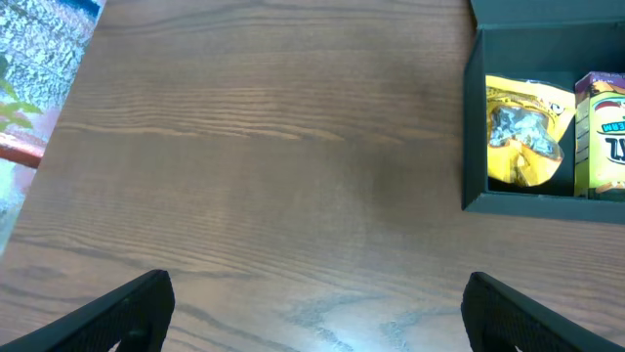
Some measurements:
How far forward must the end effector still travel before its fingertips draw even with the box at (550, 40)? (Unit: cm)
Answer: 28.7 cm in the pointing direction.
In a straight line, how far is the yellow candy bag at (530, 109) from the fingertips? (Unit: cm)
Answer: Roughly 33.1 cm.
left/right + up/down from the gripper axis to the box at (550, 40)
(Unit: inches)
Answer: Move 9.7 in to the right and 2.2 in up.
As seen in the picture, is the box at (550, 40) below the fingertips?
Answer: No.
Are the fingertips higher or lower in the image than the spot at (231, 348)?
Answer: In the image, the fingertips appear higher than the spot at (231, 348).
